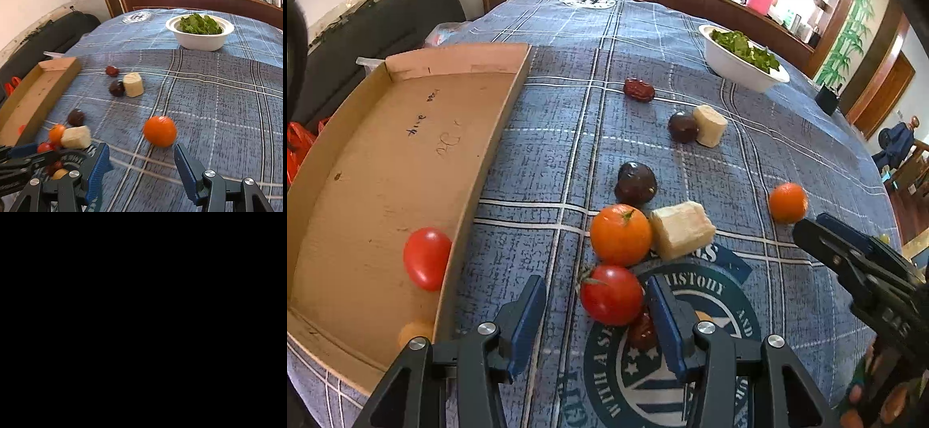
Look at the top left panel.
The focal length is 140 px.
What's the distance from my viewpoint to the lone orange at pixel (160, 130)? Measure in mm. 143 millimetres
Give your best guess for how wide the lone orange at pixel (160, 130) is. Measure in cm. 3.7 centimetres
